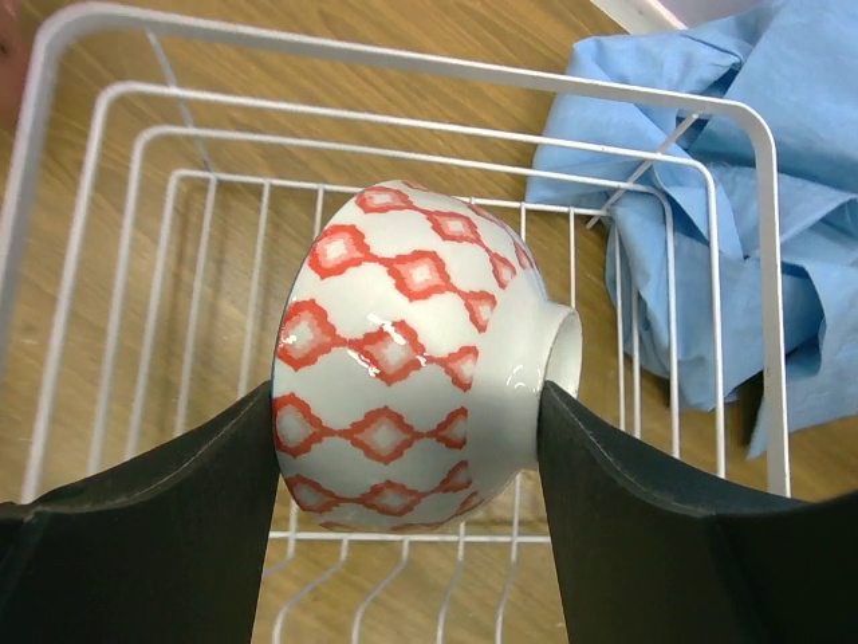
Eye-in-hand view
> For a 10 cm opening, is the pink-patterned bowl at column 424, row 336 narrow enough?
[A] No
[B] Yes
B
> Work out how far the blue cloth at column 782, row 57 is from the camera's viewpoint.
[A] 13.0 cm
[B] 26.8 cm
B
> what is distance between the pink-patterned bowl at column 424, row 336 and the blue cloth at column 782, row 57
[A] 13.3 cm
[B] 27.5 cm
B
